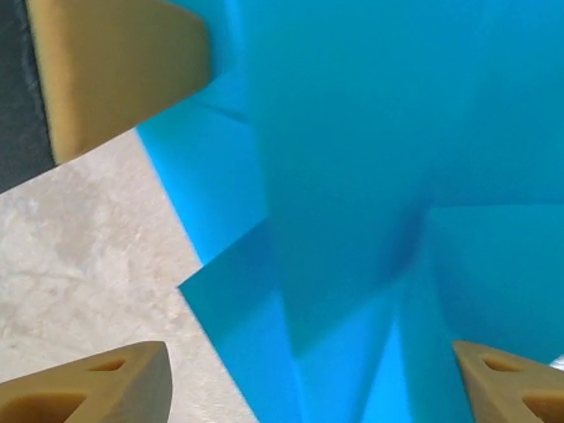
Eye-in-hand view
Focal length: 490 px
[request] Can you tell me which is farther away, the point at (342, 416) or the point at (532, 419)? Format: JSON
[reply] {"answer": "point at (342, 416)"}
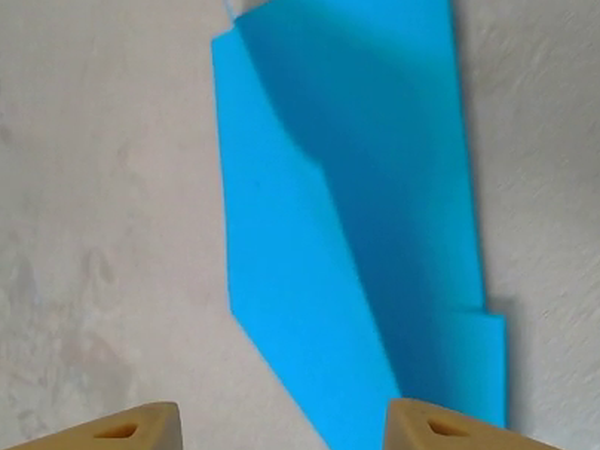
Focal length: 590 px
[request] Can you tell me which is farther away, the point at (297, 112) or the point at (48, 380)? Format: JSON
[reply] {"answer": "point at (48, 380)"}
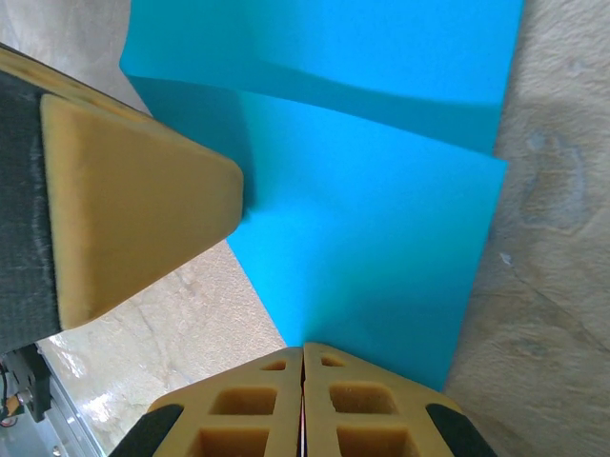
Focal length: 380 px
[request] Can you tell me which is farther away, the point at (250, 161) or the point at (88, 257)? Format: JSON
[reply] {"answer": "point at (250, 161)"}
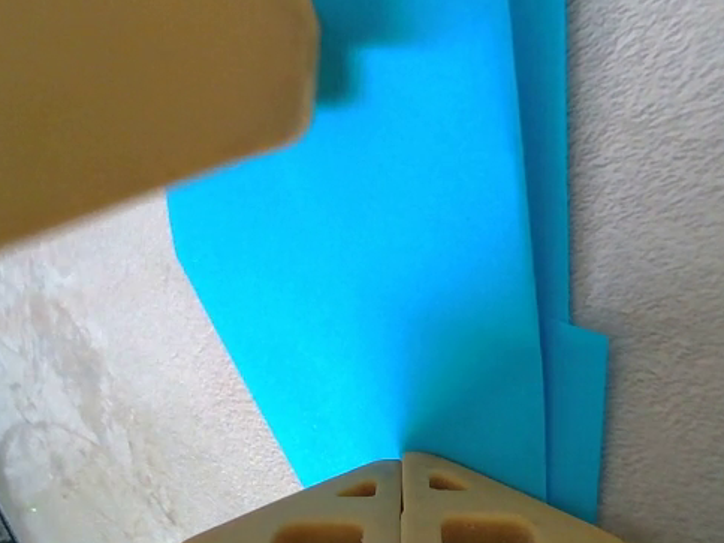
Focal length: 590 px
[request] Can you tell me which is farther away, the point at (465, 111) or the point at (265, 198)? Format: JSON
[reply] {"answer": "point at (265, 198)"}
